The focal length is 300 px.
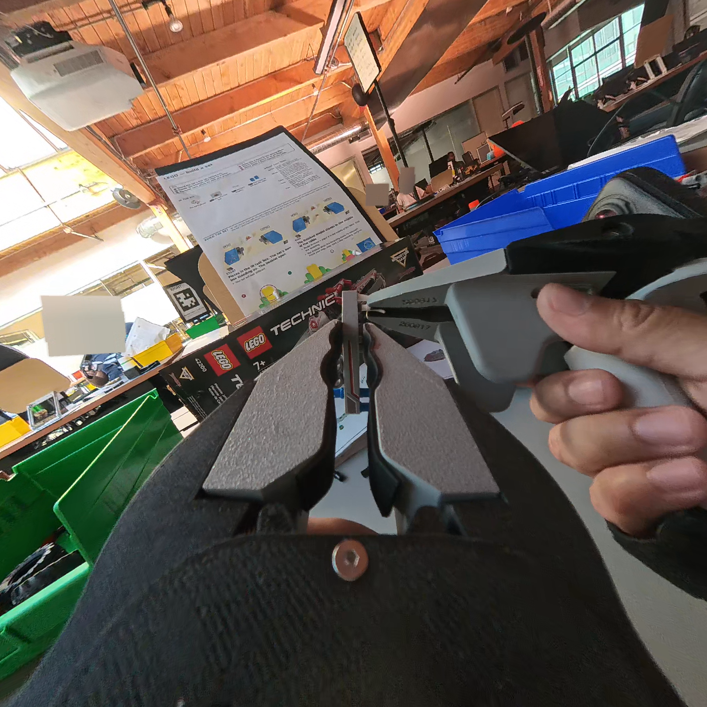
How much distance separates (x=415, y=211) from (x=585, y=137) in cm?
119.8

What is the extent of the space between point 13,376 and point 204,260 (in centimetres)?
185.7

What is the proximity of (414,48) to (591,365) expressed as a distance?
6754mm

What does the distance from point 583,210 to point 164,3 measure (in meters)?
4.302

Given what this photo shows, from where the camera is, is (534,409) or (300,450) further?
(534,409)

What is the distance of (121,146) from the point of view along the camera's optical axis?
4.282m

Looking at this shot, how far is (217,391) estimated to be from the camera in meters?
0.353

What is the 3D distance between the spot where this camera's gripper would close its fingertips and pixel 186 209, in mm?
548

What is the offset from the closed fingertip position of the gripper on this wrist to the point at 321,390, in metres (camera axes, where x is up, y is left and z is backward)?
(-0.026, 0.010, 0.061)

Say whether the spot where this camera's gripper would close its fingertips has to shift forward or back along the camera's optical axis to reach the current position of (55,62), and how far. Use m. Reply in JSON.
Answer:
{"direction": "forward", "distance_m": 1.920}

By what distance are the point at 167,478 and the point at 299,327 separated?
303mm

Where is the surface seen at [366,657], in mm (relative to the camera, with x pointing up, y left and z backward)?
(-41, -2, -40)

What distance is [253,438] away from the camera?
7.6 cm

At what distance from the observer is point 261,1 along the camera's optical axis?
337.4cm

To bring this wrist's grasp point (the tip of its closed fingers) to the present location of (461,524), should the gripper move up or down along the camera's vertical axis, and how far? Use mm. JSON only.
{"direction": "down", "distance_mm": 49}

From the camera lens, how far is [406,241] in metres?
0.392

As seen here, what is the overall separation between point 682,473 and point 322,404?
109 mm

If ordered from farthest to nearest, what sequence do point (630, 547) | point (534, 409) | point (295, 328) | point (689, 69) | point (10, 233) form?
point (10, 233) → point (689, 69) → point (295, 328) → point (534, 409) → point (630, 547)

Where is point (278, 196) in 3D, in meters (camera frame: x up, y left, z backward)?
(0.295, 0.140, -0.558)

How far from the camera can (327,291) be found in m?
0.367

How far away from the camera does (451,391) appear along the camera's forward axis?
0.299 ft

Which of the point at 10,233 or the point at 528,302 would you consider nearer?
the point at 528,302

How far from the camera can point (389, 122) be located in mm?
2064

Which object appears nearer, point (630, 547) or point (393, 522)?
point (630, 547)

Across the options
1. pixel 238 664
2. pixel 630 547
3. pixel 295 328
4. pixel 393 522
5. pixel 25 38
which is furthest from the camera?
pixel 25 38

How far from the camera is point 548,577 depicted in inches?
2.00

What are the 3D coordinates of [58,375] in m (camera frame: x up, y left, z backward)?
(-0.119, 1.624, -1.632)
